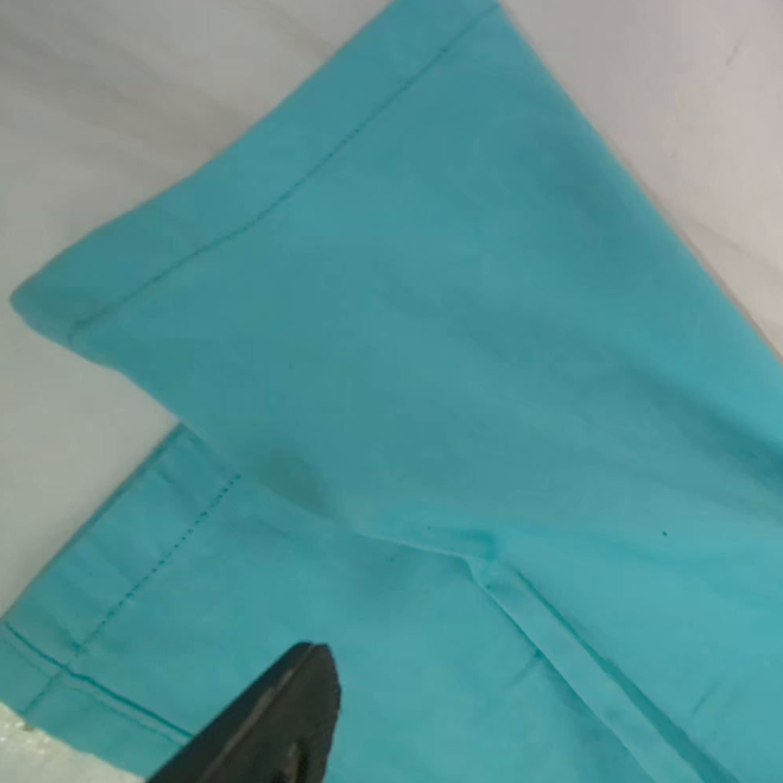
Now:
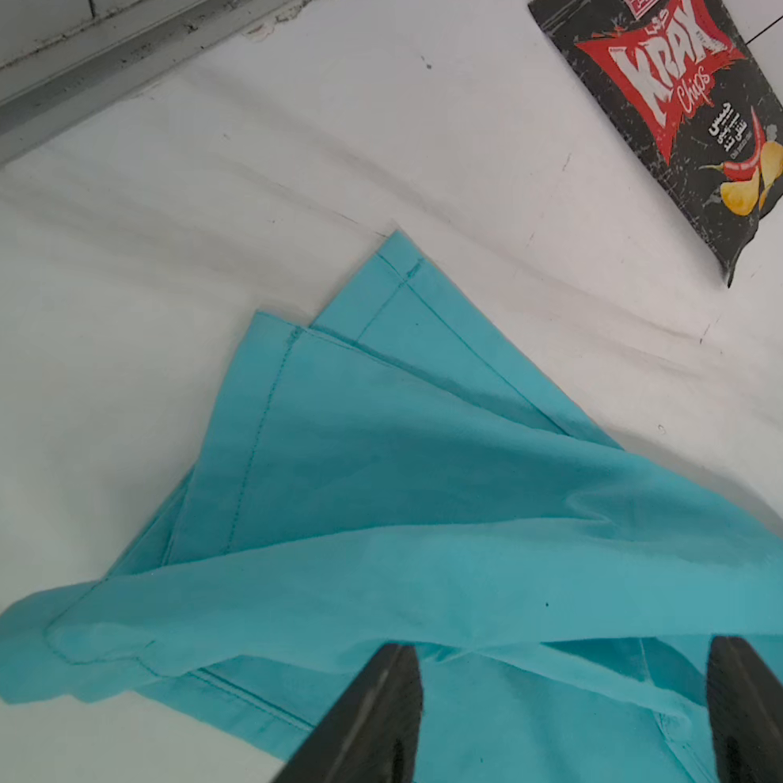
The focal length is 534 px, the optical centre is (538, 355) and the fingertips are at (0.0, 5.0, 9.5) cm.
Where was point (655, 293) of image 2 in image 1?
out of view
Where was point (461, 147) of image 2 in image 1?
[585, 14]
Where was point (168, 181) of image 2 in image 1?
[159, 18]
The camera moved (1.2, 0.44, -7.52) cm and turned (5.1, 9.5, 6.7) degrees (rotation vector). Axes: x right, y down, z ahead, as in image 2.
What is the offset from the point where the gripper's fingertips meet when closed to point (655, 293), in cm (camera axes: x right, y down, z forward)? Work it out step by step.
In image 1: out of view, so can't triangulate
Estimated depth ≈ 33.6 cm
Right of the camera ≈ 7.4 cm
Down from the camera ≈ -3.6 cm
Offset = (right, down, depth) - fingertips = (7.4, -3.6, 33.6) - (0.0, 5.0, 9.5) = (7.4, -8.6, 24.1) cm
Between the fingers? no
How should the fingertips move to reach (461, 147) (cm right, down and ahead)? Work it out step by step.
In image 1: (585, 14)
Lens distortion: small
With the camera's turn undone = (585, 14) rotated by (-5.1, -9.5, -6.7) degrees = (461, 78)
Disparity in y = 78 - 147 = -69 px
Pixels from centre = 78 - 355 = -277 px
Depth = (focal length × move down - pixels from centre × move ahead) / disparity = (534 × 0.44 - (-277) × (-7.52)) / (-69) = (234.96 - 2083.04) / (-69) = -1848.08 / (-69) = 26.8 cm
Right of the camera ≈ -3.9 cm
Down from the camera ≈ -9.7 cm
Offset = (right, down, depth) - fingertips = (-3.9, -9.7, 26.8) - (0.0, 5.0, 9.5) = (-3.9, -14.7, 17.3) cm
Between the fingers? no
